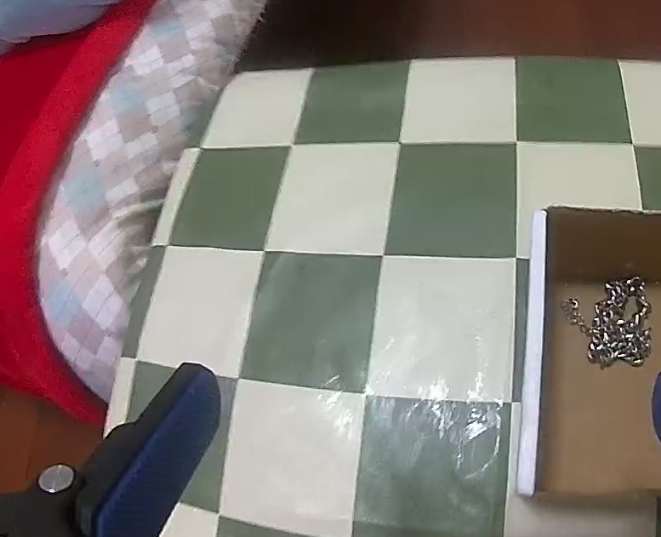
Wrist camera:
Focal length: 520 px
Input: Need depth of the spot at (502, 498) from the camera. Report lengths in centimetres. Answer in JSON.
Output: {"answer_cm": 23.0}
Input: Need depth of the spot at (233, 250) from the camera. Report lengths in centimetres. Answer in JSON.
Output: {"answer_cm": 33.3}
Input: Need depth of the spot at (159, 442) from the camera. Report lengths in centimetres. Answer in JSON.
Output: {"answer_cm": 9.0}
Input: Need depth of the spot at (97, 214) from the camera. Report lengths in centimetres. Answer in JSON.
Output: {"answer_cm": 37.5}
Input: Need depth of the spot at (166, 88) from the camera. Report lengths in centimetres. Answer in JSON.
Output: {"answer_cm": 43.0}
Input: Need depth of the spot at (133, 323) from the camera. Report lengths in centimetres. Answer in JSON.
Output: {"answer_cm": 33.4}
